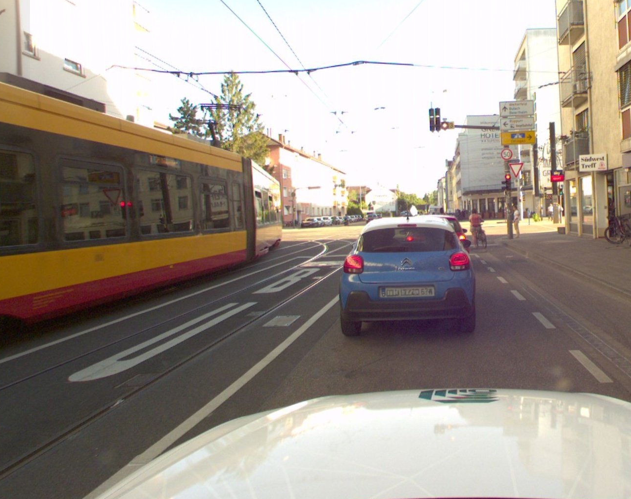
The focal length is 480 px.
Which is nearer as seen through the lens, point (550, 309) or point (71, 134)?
point (550, 309)

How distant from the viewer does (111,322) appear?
8509mm

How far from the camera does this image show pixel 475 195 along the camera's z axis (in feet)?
227

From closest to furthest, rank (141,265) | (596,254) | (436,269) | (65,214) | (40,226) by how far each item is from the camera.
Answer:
(436,269)
(40,226)
(65,214)
(141,265)
(596,254)

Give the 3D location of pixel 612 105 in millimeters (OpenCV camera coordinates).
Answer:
(10221, -4902, 14197)

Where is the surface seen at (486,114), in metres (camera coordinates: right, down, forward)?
(26.33, -20.41, 68.18)

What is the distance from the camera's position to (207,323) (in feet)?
25.1

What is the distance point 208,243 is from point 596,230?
1385 cm

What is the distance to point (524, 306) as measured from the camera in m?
7.04

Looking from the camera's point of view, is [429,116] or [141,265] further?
[429,116]

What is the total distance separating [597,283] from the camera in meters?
8.07

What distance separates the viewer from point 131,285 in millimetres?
9423

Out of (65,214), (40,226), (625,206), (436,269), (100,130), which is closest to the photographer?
(436,269)

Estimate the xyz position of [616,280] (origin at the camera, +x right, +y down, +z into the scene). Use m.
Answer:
(5.49, 0.63, 7.72)

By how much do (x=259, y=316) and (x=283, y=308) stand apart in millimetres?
532

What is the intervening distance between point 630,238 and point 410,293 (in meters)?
11.1

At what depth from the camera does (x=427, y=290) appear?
550cm

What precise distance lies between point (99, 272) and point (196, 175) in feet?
12.6

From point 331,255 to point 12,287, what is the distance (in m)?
11.9

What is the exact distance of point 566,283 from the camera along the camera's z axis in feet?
28.2

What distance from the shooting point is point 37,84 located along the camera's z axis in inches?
320

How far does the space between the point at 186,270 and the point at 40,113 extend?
445 centimetres

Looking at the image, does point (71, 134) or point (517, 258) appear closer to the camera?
point (71, 134)
